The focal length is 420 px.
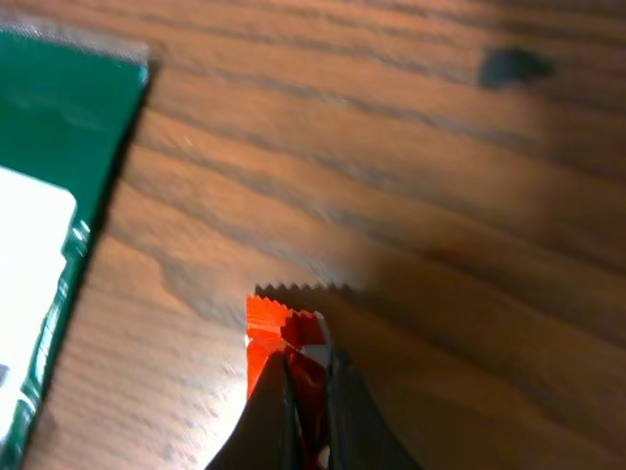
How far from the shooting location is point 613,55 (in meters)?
0.093

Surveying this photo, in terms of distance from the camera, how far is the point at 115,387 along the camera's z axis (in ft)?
0.373

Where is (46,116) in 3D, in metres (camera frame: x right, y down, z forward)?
(-0.076, -0.034, 0.118)

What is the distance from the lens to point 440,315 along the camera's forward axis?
0.318 ft

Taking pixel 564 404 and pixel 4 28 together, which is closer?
pixel 564 404

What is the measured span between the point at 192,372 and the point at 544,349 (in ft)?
0.275

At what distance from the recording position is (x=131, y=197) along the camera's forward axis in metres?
0.116

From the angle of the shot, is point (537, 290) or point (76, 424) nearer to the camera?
point (537, 290)

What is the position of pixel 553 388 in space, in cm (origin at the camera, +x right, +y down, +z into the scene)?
(5.1, 3.3, 9.1)

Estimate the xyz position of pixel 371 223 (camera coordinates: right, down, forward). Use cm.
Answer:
(1.4, -0.3, 10.2)

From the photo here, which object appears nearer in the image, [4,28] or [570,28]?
[570,28]

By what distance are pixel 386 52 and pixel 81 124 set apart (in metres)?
0.085

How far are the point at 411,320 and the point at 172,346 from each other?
0.203 feet

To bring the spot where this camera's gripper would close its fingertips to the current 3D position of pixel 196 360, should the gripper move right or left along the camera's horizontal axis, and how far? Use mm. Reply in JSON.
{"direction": "left", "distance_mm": 27}

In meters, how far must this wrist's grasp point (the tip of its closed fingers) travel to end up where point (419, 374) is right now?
0.027

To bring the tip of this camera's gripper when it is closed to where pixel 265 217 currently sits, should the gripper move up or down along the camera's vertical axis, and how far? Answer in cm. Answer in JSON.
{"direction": "up", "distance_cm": 3.9}

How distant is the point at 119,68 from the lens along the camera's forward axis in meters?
0.117

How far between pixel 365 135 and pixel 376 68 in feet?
0.055

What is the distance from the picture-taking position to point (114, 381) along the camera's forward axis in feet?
0.374

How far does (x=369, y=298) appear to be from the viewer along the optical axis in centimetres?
10.1

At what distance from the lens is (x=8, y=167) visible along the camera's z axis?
11.6 cm

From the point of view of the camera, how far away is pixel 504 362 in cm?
9.3

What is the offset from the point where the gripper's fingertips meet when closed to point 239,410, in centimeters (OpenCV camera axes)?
(-1.6, 1.0, 1.1)

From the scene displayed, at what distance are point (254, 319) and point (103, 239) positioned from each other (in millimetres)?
51

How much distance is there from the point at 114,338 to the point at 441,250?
89 millimetres
